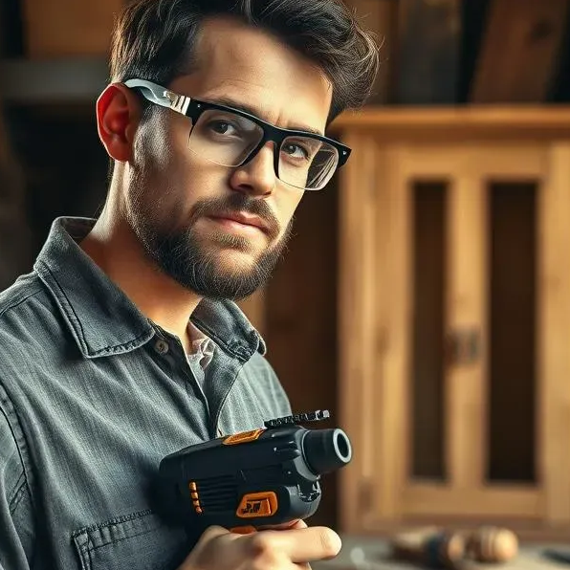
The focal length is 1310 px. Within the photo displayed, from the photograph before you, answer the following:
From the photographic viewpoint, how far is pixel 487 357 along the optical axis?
16.7ft

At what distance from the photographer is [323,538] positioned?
1441 millimetres

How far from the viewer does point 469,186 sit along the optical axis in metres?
4.94

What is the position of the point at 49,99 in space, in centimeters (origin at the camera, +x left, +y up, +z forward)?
(101, 80, 563)

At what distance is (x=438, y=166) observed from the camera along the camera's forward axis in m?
4.98

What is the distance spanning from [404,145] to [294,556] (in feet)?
12.2

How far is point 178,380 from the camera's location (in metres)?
1.61

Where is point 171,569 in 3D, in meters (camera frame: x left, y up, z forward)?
(0.13, -0.32, 1.48)

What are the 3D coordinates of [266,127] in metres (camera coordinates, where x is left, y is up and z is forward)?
(0.02, 0.18, 1.54)

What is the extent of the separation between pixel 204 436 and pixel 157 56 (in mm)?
470

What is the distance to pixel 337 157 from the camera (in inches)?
67.3

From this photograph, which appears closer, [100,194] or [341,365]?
[341,365]

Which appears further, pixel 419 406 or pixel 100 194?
pixel 100 194

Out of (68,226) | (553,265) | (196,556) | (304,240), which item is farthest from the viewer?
(304,240)

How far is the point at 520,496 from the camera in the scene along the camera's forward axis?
494 centimetres

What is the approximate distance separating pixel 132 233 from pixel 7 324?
233 millimetres

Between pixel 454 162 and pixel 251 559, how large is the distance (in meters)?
3.72

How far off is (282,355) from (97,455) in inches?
173

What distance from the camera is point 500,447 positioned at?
17.1 feet

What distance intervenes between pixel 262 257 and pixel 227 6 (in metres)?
0.31

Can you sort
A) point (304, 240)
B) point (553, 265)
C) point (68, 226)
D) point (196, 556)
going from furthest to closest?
point (304, 240)
point (553, 265)
point (68, 226)
point (196, 556)

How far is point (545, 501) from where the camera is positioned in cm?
492
